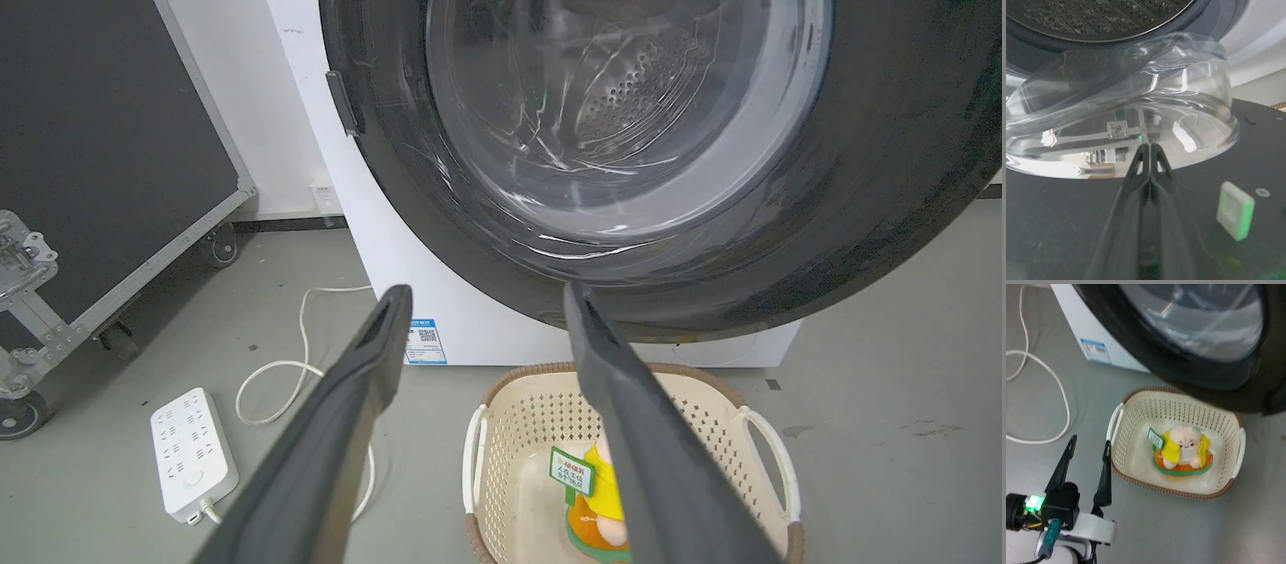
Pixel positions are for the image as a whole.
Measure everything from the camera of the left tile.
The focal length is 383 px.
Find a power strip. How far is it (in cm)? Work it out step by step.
Location: (192, 452)
Endpoints: (156, 463), (230, 450)
Apparent size = √((230 - 156)² + (463 - 450)²) = 75 px
Physical size ≈ 12.2 cm
Distance from the camera = focal length · physical size / apparent size = 383 · 12.2 / 75 = 62.3 cm
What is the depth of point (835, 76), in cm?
30.1
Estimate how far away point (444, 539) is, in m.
0.47
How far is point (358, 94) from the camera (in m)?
0.36
